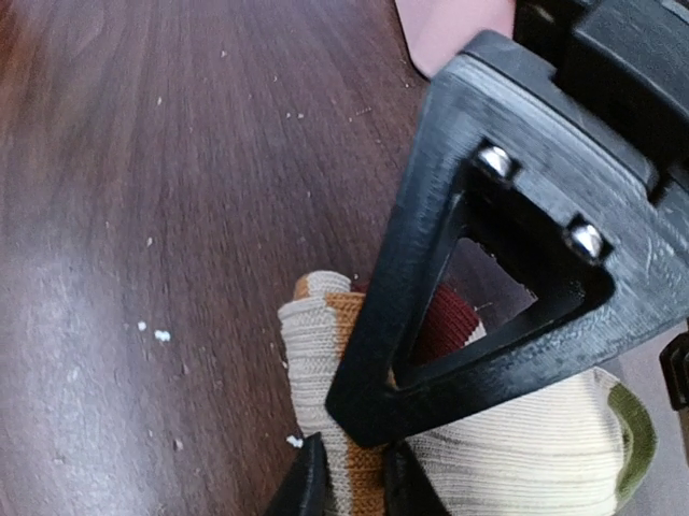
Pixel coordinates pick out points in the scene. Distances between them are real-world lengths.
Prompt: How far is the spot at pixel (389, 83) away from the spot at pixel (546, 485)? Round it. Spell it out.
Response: Twenty-one centimetres

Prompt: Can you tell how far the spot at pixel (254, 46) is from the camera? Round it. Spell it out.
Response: Seventeen centimetres

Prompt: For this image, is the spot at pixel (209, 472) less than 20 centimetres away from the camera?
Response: Yes

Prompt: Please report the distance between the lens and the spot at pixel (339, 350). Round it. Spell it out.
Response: Ten centimetres

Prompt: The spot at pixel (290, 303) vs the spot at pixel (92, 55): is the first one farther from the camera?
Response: No

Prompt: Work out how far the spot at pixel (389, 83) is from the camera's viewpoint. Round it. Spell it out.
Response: Nineteen centimetres

